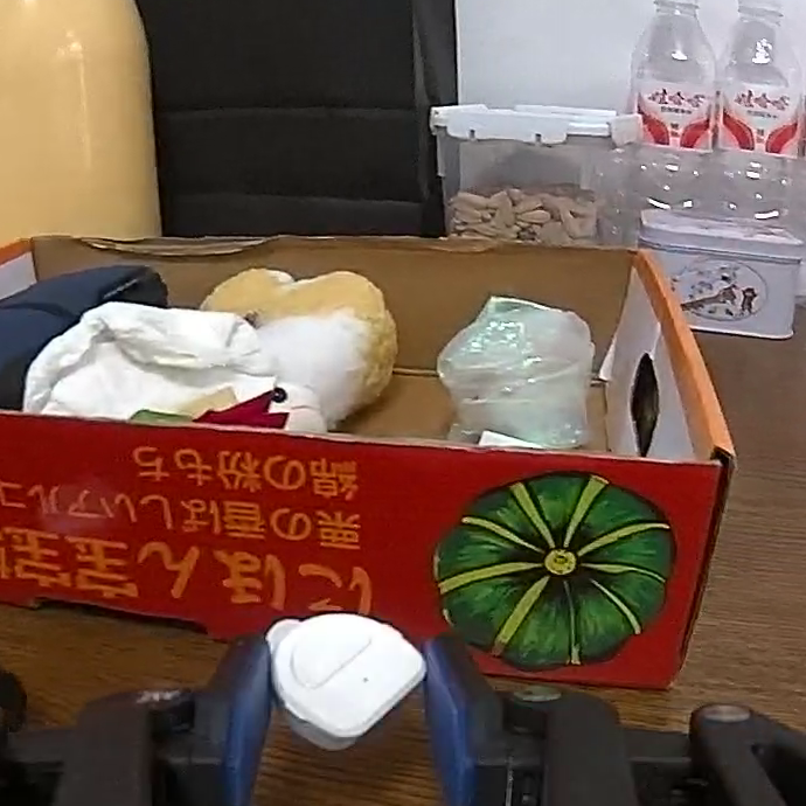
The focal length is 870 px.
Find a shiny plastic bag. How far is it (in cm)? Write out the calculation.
Pixel: (518, 373)
Opposite edges: (438, 366), (592, 376)
Apparent size = sqrt((592 - 438)^2 + (376 - 366)^2) = 154 px
True size: about 5.9 cm
Distance from the camera = focal length * true size / apparent size = 870 * 5.9 / 154 = 33.3 cm
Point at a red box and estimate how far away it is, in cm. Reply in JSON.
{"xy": [569, 563], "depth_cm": 20.4}
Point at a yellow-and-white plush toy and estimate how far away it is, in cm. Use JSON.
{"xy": [329, 331], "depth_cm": 34.9}
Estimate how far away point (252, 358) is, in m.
0.31
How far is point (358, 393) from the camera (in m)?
0.36
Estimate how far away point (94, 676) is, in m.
0.23
